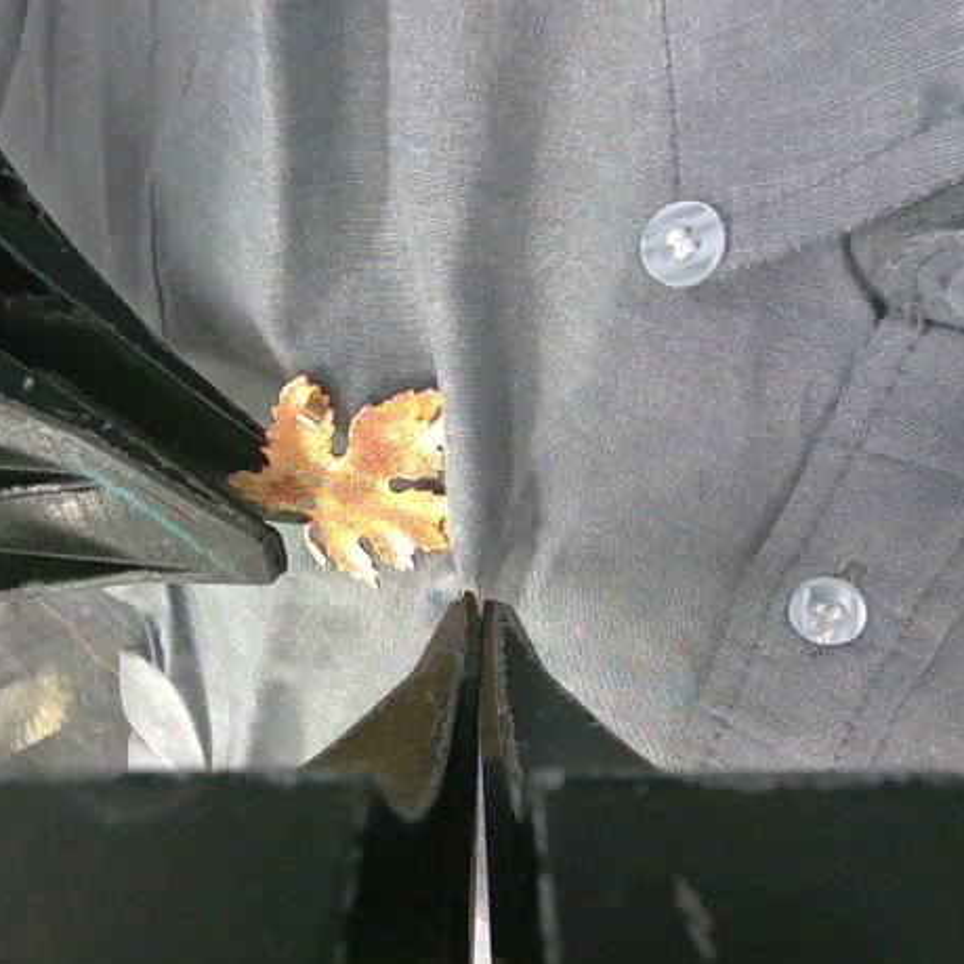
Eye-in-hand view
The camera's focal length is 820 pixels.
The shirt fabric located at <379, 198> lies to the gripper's left.
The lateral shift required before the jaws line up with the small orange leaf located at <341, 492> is 2.9 cm to the left.
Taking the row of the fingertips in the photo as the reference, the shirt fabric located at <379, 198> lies above it.
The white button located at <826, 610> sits 5.8 cm from the gripper's fingertips.
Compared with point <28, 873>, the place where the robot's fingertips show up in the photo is higher.
